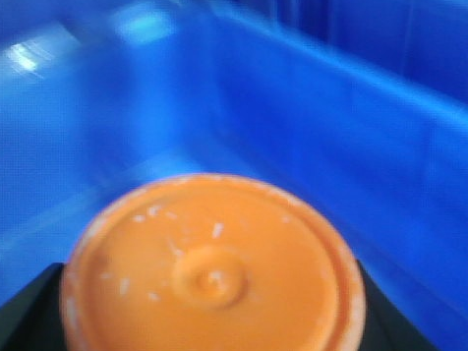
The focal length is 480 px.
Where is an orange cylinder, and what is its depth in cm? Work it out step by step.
Position in the image: (211, 294)
Edges: (61, 292), (363, 292)
Size in pixels = 363 − 61 = 302 px
Real size ≈ 5.0 cm
Distance from the camera = focal length × real size / size in pixels = 480 × 5.0 / 302 = 7.9 cm
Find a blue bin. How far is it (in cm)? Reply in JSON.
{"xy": [54, 92], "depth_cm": 42.7}
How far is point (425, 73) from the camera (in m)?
0.469
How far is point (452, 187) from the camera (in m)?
0.305
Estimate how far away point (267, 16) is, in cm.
57.5
